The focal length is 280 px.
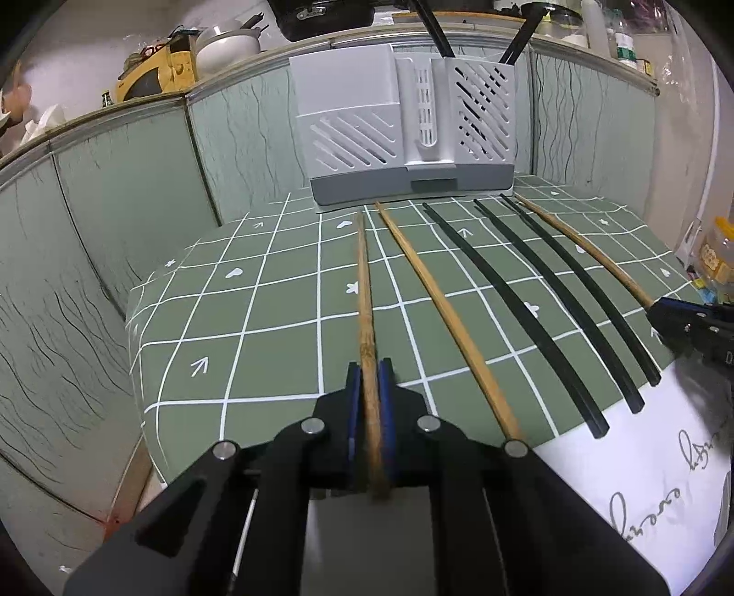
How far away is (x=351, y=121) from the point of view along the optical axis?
236 mm

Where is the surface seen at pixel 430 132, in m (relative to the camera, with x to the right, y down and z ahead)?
(0.066, -0.179, 0.250)

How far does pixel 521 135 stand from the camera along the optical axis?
501 millimetres

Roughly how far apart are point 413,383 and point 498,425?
43 mm

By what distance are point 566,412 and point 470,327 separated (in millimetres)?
68

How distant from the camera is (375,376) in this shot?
4.90 inches

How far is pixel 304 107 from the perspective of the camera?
0.787ft

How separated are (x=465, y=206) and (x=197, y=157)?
788mm

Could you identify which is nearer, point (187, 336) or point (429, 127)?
point (187, 336)

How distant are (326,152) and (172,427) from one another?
26.7 centimetres

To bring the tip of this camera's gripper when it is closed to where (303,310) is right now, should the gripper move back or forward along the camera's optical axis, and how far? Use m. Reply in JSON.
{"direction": "forward", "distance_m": 0.040}

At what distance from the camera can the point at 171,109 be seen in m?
0.491

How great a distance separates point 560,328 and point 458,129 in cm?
22.6

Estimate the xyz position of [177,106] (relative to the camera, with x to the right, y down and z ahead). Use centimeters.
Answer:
(-53.3, -55.8, 51.0)

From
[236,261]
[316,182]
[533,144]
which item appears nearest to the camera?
[236,261]

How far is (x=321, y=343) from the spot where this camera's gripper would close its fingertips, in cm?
3.3

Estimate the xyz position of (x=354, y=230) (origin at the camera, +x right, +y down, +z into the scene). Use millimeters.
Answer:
(-11, -65, 243)

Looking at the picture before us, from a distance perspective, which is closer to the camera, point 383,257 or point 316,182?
point 383,257

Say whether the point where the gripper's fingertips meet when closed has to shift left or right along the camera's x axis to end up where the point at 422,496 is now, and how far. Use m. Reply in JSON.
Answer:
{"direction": "right", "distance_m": 0.020}

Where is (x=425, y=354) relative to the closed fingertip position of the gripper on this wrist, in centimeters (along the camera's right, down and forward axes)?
(2.9, -1.0, 0.4)

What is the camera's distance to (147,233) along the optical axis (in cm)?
51.9

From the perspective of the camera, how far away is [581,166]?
1.606 ft

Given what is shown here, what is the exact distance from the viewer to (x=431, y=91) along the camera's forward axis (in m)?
0.219

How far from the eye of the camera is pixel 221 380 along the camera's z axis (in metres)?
0.133

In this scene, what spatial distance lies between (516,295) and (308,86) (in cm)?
27.7

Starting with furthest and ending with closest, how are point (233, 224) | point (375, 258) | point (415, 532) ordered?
point (233, 224) → point (375, 258) → point (415, 532)
